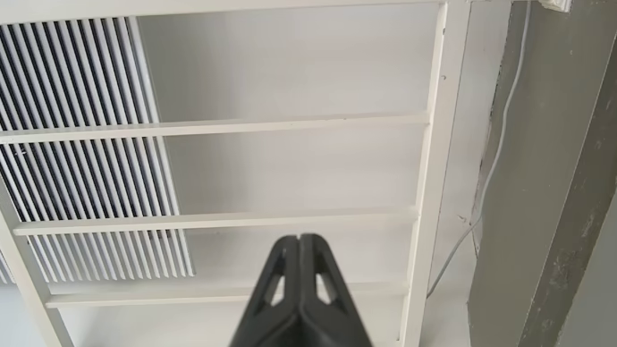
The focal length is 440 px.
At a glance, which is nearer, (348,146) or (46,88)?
(46,88)

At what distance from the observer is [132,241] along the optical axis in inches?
37.42

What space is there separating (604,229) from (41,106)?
0.976 metres

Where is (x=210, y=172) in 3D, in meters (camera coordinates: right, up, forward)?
(-0.237, 0.001, 1.053)

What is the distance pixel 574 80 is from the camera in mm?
659

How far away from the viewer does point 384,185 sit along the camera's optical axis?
1081 mm

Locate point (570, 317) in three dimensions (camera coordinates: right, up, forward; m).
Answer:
(0.466, -0.256, 0.775)

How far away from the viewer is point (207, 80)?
0.961m

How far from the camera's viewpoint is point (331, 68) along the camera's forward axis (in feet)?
3.143

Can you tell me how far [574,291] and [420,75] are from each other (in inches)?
20.17

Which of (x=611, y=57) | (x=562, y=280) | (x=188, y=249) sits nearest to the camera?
(x=611, y=57)

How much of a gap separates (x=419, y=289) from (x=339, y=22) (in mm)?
577

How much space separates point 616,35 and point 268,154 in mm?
681

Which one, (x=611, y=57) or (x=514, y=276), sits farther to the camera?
(x=514, y=276)

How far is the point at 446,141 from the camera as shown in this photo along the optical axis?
2.510 ft

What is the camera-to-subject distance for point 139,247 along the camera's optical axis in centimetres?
96.2

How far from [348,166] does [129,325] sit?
666mm

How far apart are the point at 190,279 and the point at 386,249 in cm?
50.5

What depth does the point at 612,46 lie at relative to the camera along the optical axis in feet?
1.900

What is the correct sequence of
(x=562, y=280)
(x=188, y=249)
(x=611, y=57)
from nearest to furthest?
(x=611, y=57) → (x=562, y=280) → (x=188, y=249)

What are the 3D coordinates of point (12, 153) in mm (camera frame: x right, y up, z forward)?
(-577, 40, 824)

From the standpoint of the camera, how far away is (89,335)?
101.6 cm
